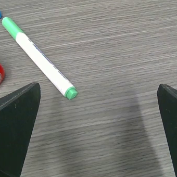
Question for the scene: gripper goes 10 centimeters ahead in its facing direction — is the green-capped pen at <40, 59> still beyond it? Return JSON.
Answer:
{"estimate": false}
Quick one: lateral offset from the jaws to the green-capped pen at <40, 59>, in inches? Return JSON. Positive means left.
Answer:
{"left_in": 2}
